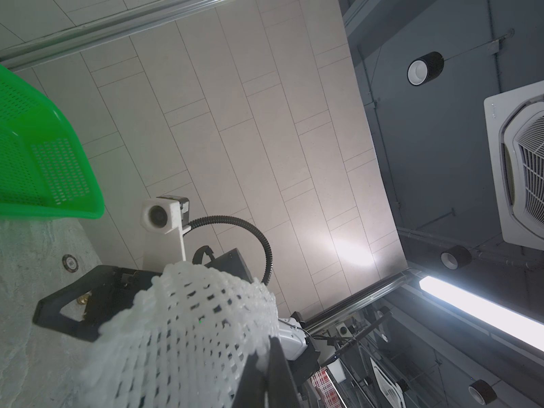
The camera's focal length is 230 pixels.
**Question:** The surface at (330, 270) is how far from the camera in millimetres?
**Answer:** That's 803 mm.

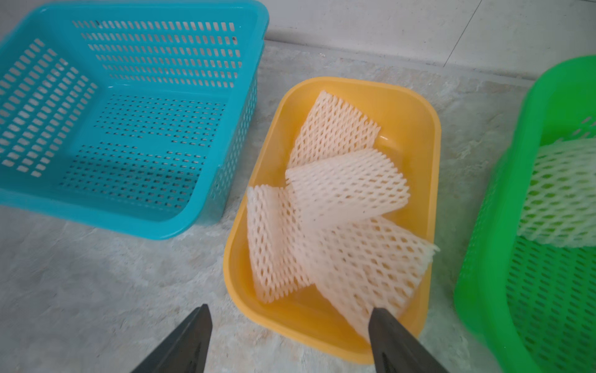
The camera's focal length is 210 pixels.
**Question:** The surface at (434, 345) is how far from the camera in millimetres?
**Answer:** That's 198 mm.

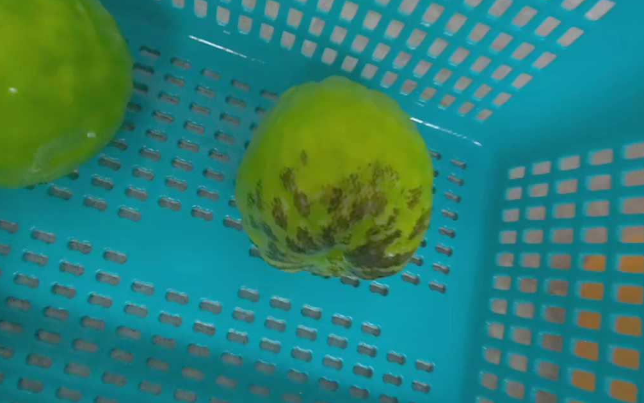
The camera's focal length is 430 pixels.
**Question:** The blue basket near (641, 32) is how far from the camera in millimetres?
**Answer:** That's 162 mm.

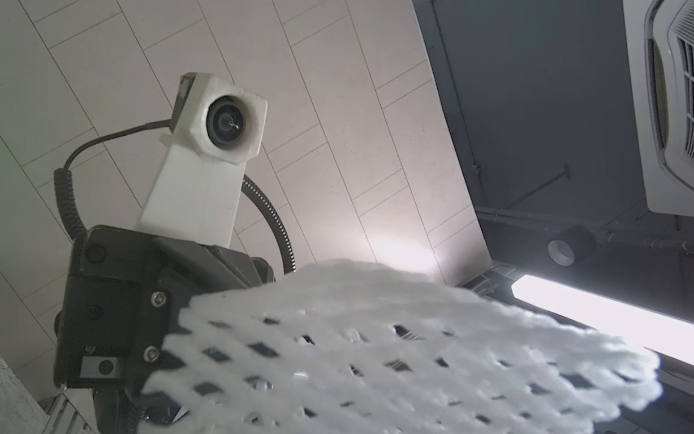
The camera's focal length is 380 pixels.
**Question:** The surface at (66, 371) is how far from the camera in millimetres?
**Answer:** That's 144 mm.

